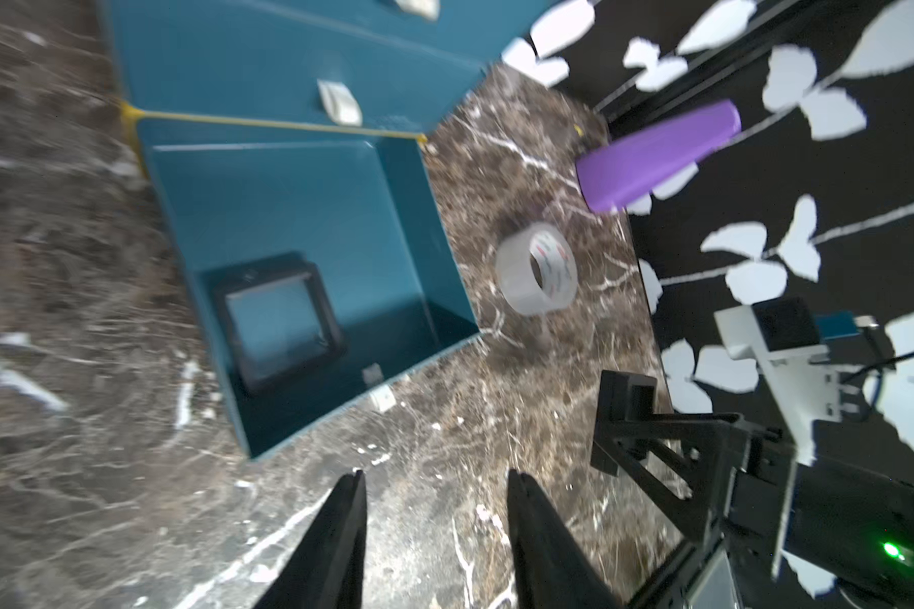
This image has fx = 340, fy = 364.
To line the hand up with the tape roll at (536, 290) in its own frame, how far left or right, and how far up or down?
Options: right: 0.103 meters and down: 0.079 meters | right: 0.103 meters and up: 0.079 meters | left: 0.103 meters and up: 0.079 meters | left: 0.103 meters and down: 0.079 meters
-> right: 0.103 meters and down: 0.079 meters
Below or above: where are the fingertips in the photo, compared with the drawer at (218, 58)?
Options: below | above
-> below
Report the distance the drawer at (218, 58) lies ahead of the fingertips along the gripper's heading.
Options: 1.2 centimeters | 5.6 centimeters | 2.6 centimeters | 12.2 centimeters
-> 12.2 centimeters
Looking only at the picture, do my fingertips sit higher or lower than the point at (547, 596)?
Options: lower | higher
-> higher
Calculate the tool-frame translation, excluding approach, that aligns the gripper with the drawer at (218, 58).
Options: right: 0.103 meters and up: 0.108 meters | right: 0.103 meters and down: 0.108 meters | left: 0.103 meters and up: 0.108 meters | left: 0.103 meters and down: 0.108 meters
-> left: 0.103 meters and up: 0.108 meters
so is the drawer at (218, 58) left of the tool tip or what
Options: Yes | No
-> Yes
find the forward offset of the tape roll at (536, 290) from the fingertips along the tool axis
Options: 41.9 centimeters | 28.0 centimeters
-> 28.0 centimeters
